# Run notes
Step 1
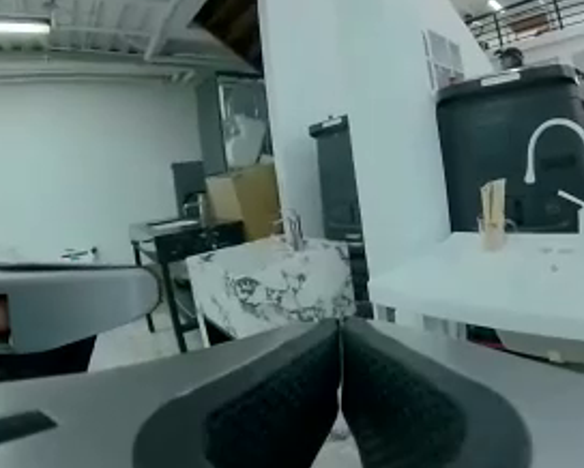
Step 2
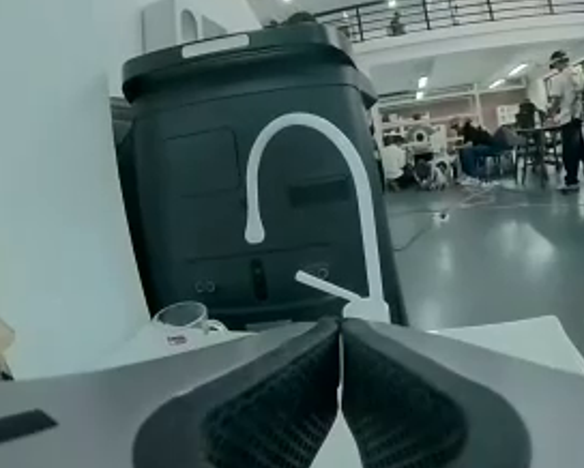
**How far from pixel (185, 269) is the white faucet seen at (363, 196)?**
approx. 0.48 meters

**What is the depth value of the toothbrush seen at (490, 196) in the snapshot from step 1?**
approx. 0.78 meters

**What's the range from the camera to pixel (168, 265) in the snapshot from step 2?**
approx. 0.71 meters

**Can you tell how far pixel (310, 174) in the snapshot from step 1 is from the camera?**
approx. 1.86 meters

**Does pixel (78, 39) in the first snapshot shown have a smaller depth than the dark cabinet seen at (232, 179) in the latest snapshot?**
no

